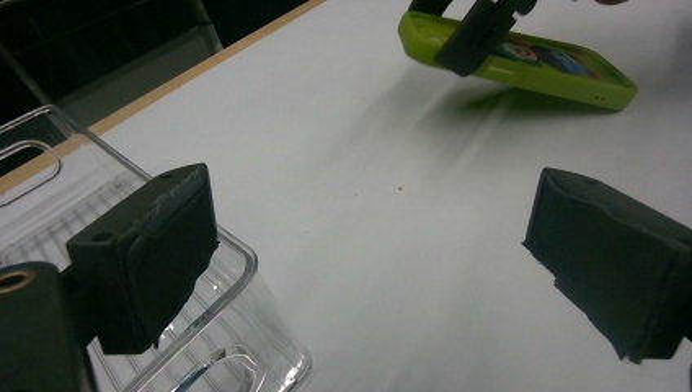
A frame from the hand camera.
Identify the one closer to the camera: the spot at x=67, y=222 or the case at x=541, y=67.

case at x=541, y=67

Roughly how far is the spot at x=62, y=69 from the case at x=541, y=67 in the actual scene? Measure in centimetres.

178.8

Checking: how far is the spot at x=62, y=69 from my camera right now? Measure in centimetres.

141.3

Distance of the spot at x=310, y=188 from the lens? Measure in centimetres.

24.2

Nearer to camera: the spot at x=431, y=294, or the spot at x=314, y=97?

spot at x=431, y=294

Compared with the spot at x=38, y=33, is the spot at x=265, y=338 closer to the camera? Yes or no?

Yes

